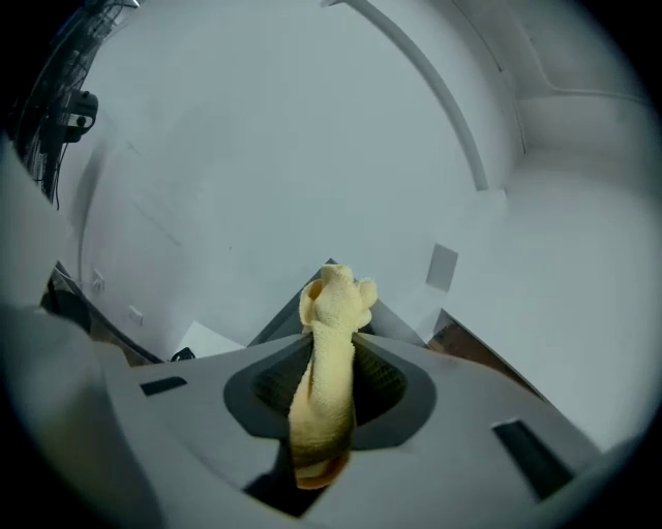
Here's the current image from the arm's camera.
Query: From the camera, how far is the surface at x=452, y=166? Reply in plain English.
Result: Somewhere near 60.6 centimeters.
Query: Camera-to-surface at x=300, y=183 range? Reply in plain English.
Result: Somewhere near 47.8 centimeters.
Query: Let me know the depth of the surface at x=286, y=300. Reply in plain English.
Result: I'd estimate 58.9 centimeters.
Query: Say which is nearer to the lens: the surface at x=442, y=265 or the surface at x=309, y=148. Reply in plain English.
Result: Pretty sure it's the surface at x=309, y=148.
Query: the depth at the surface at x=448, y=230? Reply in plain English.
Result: It's roughly 72.1 centimeters from the lens.
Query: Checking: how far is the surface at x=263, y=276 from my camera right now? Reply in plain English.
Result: Approximately 53.9 centimeters.
